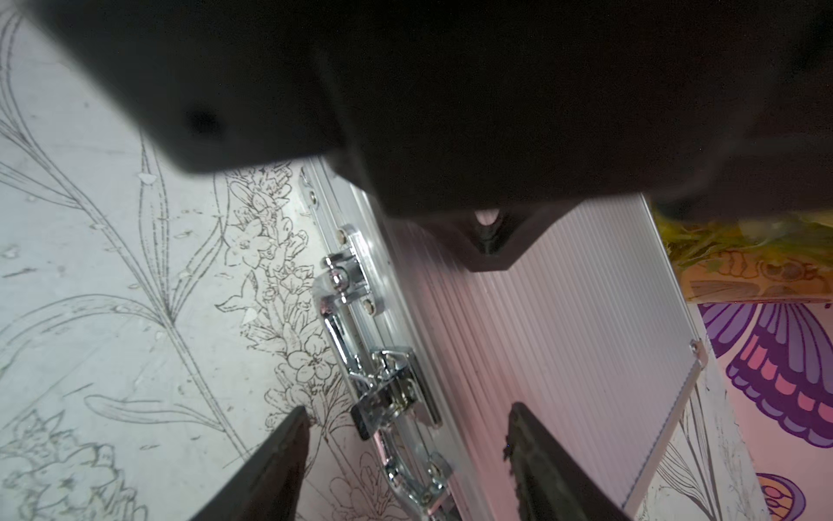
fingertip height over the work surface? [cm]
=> 6.4
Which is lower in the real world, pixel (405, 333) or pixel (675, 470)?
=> pixel (675, 470)
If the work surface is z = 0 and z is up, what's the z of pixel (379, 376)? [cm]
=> 3.6
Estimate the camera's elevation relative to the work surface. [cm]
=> 15.5
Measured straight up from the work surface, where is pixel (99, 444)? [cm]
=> 0.0
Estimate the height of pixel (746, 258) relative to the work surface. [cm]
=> 7.7
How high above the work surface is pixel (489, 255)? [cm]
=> 8.0
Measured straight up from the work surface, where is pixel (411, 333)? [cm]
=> 5.4
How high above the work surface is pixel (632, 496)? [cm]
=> 6.4
